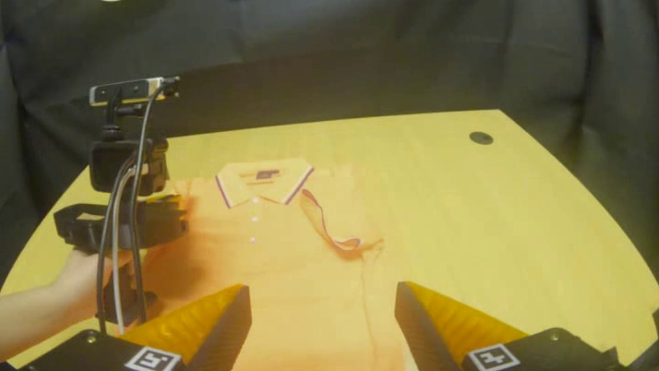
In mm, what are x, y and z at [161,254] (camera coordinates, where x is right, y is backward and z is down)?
(-249, -378, 122)

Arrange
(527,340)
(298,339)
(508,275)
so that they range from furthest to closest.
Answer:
(508,275), (298,339), (527,340)

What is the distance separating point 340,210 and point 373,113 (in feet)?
1.24

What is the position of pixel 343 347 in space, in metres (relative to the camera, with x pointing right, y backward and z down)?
(0.017, -0.275, 0.200)

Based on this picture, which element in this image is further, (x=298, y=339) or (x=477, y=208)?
(x=477, y=208)

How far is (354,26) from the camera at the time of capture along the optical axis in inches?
21.64

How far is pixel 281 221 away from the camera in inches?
17.06

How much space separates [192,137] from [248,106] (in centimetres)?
17.2

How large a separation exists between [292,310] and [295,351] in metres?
0.06

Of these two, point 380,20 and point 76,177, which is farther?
point 76,177

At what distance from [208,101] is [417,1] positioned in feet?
1.84

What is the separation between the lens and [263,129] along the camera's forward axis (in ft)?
2.22

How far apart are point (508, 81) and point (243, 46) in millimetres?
669

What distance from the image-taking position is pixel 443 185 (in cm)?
47.7

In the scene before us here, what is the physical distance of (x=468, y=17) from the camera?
525 millimetres

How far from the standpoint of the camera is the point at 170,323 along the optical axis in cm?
9.8

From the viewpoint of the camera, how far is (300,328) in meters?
0.30

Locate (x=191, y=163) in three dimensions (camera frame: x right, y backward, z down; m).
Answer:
(-0.294, -0.579, -0.048)

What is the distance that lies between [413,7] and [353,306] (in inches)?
25.69

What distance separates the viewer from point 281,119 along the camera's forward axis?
0.69m

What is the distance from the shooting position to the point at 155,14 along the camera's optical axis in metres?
0.48

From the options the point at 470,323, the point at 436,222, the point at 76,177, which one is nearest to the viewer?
the point at 470,323

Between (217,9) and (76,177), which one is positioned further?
(76,177)
